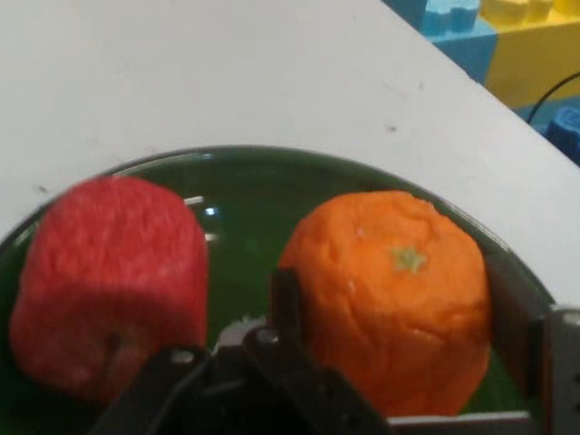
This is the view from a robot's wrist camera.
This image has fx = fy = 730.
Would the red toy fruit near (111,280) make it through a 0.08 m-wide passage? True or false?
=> true
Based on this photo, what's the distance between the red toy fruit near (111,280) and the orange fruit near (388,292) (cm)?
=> 10.3
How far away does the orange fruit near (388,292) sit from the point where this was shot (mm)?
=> 165
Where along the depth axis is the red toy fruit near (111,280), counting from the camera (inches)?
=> 9.2
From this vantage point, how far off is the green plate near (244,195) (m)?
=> 0.347
